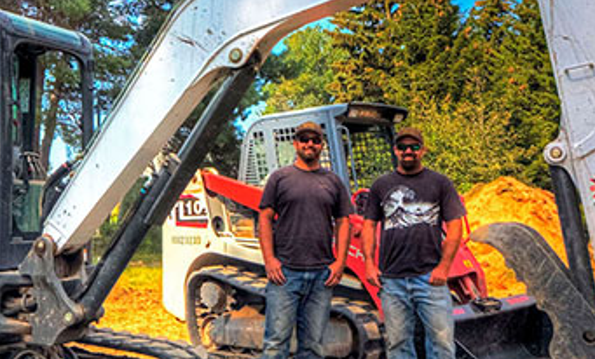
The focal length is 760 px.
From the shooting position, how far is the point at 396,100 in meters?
22.7

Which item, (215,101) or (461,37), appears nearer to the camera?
(215,101)

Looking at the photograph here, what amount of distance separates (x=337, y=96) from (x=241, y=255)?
1815cm

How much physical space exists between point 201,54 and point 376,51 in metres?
21.0

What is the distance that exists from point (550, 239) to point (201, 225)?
6.67 meters

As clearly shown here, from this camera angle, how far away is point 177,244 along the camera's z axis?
7.68 meters

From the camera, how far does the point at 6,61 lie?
405cm

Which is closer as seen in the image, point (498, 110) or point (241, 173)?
point (241, 173)

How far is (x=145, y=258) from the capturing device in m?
17.5

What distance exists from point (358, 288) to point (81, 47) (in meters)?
3.15

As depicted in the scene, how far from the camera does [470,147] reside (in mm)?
17983

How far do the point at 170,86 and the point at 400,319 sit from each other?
2275 mm

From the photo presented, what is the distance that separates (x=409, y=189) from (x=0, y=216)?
8.37ft

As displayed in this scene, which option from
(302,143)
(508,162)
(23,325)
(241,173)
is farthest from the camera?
(508,162)

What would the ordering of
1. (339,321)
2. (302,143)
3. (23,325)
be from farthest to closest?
(339,321), (302,143), (23,325)

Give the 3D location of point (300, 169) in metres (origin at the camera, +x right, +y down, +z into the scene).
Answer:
(0.02, -0.06, 4.93)

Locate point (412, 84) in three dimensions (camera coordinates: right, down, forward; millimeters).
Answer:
(3360, -2810, 22679)

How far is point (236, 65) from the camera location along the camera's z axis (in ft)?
12.2

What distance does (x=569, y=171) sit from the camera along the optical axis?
341 centimetres

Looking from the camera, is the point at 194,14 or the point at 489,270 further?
the point at 489,270

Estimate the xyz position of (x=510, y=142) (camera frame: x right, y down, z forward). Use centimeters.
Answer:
(536, -97, 1986)

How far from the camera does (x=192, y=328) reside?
24.5 ft

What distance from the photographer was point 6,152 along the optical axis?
4013 mm
